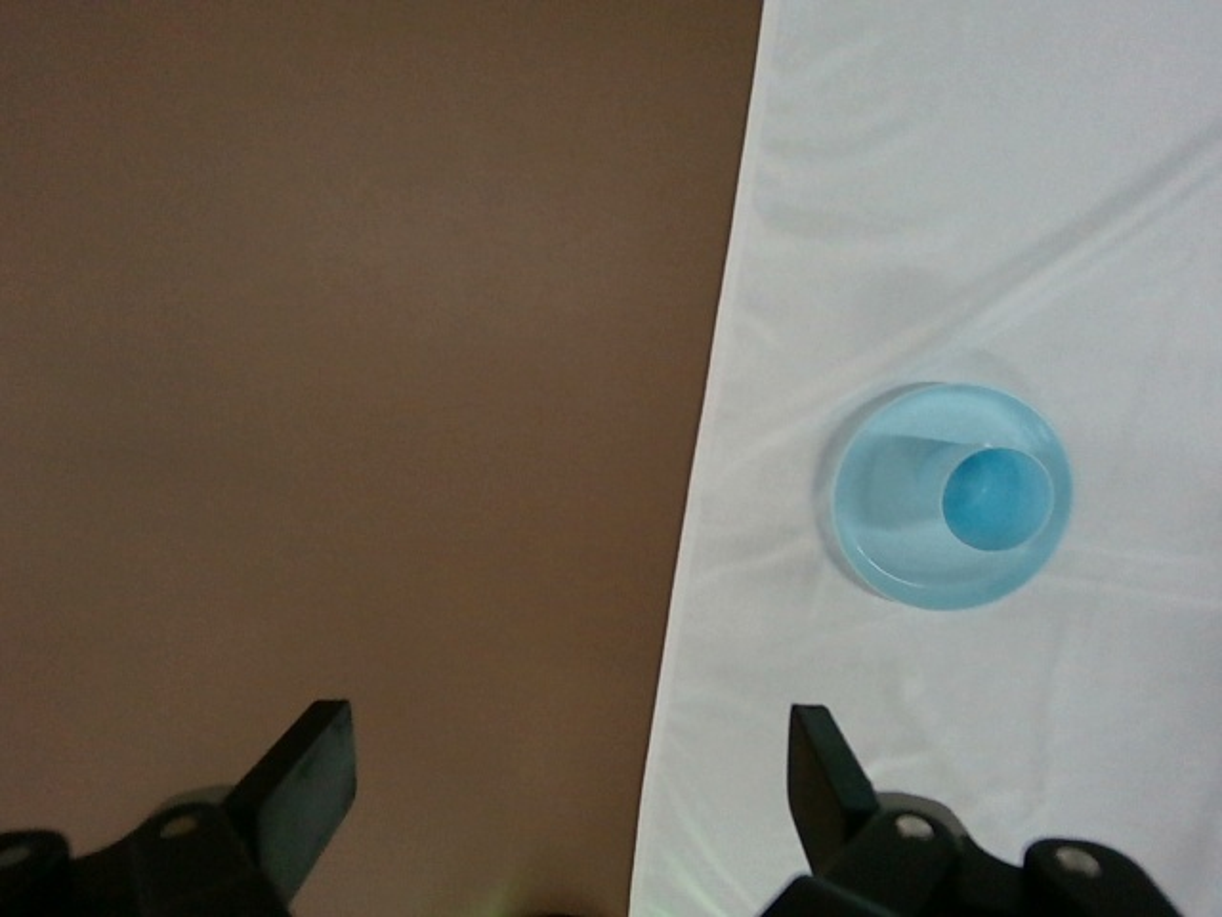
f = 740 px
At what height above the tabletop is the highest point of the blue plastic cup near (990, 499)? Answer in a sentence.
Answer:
It reaches 5.6 centimeters.
